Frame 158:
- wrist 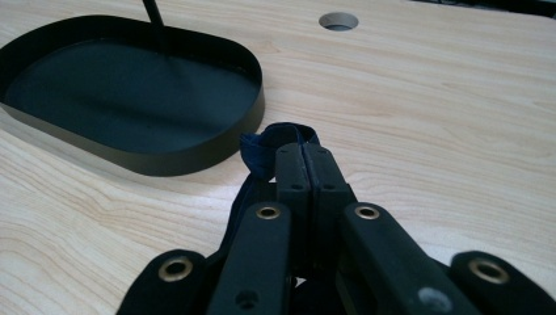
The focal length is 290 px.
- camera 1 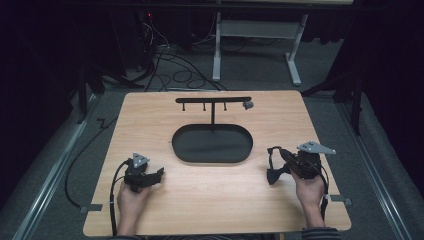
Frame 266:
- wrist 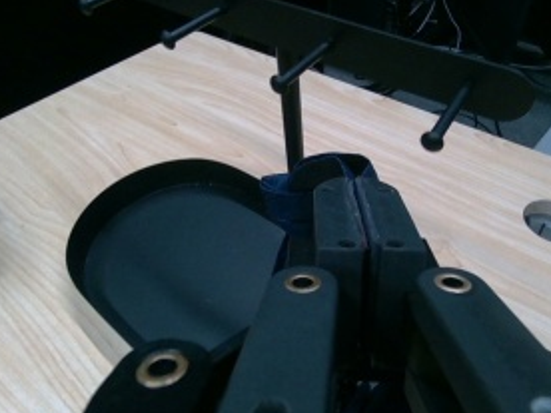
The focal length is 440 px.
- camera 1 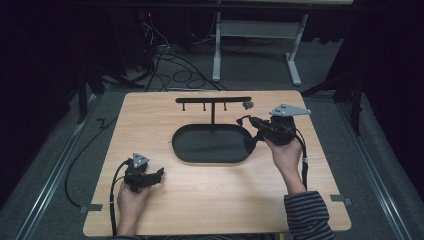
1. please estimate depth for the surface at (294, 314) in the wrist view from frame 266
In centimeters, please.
7
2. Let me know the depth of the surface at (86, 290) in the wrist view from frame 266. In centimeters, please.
33
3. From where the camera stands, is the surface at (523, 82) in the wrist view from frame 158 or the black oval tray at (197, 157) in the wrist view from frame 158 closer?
black oval tray at (197, 157) in the wrist view from frame 158
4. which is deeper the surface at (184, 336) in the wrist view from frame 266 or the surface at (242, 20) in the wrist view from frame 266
surface at (184, 336) in the wrist view from frame 266
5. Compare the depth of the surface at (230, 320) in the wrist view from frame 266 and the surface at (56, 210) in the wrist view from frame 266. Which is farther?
surface at (56, 210) in the wrist view from frame 266
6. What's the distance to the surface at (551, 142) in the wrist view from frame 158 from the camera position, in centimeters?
23
